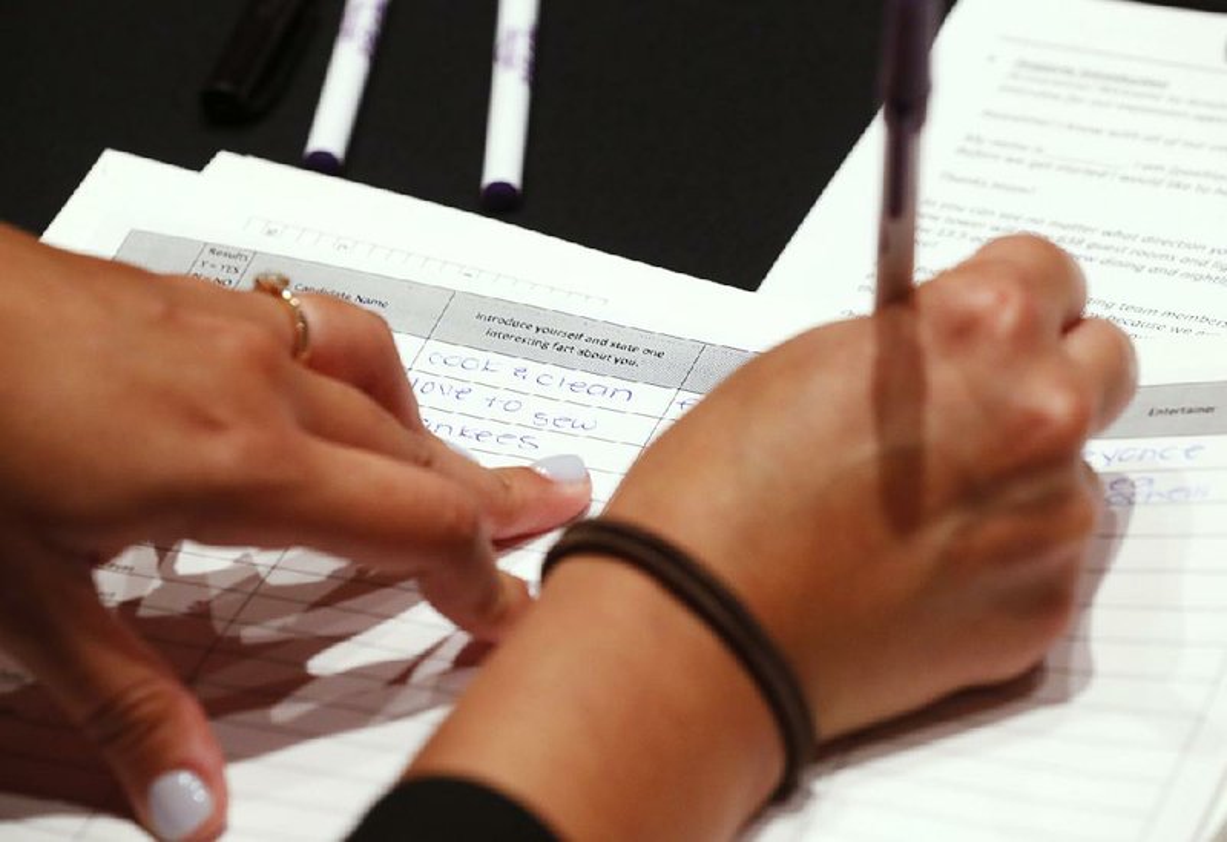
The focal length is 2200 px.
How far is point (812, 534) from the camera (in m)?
0.391
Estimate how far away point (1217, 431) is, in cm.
45.3
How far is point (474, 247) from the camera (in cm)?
52.2
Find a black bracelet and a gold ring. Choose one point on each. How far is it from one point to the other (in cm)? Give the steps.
Black bracelet: pixel (717, 620), depth ≈ 38.5 cm
Gold ring: pixel (293, 304), depth ≈ 44.6 cm
Offset across the image ≈ 10.1 cm
Depth offset = 44.6 - 38.5 = 6.1 cm
Straight-line distance = √(offset across the image² + depth offset²) = √(10.1² + 6.1²) = 11.8 cm
